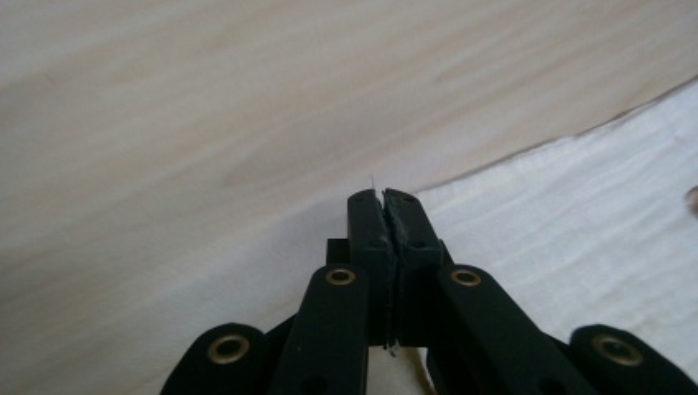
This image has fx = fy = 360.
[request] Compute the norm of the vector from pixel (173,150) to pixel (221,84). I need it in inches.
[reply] 1.4 in
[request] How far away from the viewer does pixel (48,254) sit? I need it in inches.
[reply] 4.7 in
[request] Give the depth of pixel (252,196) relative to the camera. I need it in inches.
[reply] 5.1 in
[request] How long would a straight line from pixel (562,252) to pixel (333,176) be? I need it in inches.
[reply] 3.4 in
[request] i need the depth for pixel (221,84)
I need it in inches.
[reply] 5.9 in
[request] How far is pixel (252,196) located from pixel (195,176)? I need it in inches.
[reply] 0.9 in
